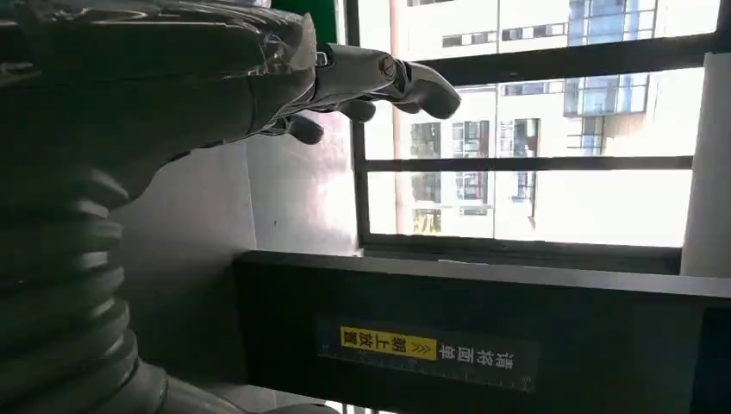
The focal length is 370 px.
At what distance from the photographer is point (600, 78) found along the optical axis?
5.970ft

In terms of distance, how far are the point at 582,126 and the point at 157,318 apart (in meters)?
2.075

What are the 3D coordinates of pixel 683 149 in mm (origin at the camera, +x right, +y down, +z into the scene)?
(1461, -276, 1713)

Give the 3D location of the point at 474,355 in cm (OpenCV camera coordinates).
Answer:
(8.3, 11.9, 29.6)

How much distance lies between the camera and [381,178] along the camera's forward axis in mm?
2264

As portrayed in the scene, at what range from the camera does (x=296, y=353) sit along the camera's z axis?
0.355 metres

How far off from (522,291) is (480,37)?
2044 millimetres

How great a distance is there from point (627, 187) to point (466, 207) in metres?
0.790

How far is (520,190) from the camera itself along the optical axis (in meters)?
1.998

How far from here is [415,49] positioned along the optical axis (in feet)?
6.964

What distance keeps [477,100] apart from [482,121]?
118mm

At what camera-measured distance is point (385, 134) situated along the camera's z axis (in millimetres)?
2212

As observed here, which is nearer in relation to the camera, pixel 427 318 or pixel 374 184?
pixel 427 318

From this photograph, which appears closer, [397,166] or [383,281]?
[383,281]

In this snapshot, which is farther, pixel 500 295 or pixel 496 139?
pixel 496 139

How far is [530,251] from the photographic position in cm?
194.3

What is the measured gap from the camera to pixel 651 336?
25.4 cm

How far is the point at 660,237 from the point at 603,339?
1986mm

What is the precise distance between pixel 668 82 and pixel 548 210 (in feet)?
2.620

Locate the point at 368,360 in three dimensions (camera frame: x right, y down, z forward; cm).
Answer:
(-0.3, 13.5, 32.9)

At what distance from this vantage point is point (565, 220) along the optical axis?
1.938 meters
